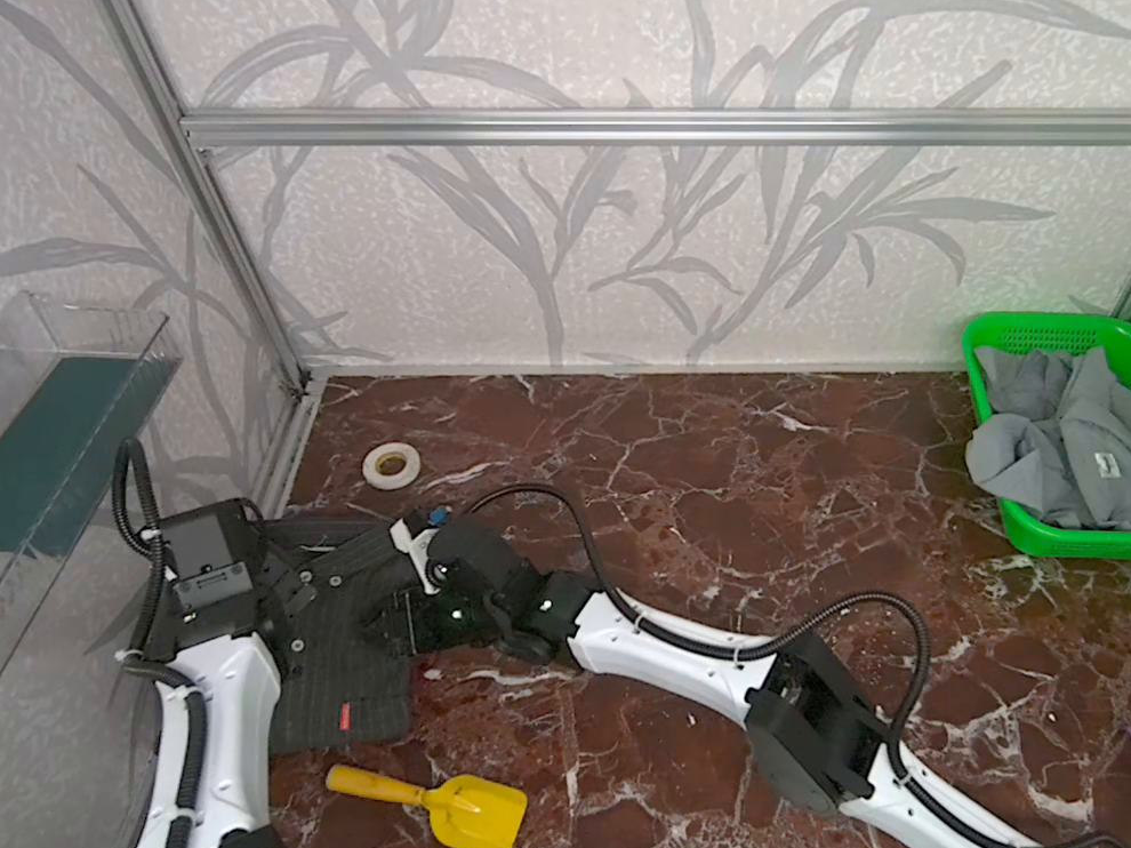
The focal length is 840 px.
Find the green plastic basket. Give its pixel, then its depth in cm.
(1084, 453), 104.8 cm
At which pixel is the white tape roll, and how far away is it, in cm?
(394, 465), 114.2 cm
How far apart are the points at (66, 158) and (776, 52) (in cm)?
73.3
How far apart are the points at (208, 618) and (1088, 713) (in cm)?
86.9
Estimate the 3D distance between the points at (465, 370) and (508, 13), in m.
0.52
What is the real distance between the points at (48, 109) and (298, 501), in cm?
51.1
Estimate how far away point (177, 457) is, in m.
1.01
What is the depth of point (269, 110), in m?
0.97
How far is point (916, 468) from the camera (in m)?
1.14
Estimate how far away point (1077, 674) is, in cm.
94.9
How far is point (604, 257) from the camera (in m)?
1.14
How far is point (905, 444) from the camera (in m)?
1.18
